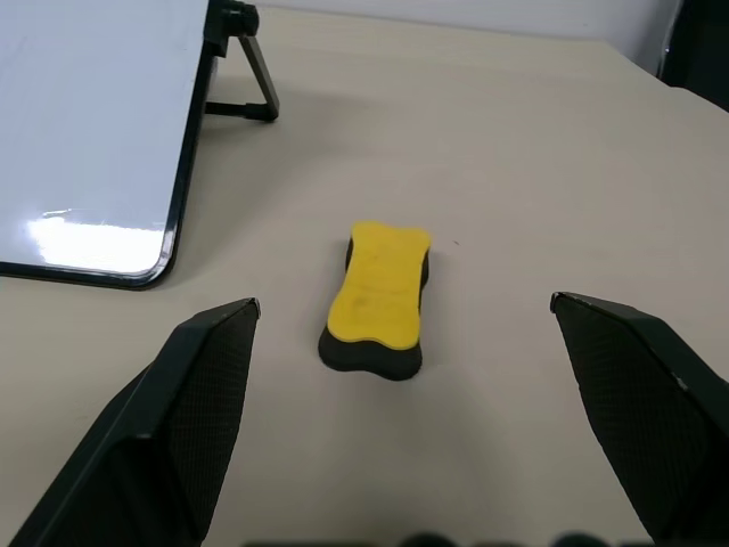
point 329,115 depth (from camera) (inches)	12.2
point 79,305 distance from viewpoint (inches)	6.6
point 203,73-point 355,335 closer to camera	point 355,335
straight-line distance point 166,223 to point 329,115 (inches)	6.5
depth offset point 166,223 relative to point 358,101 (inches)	-5.9
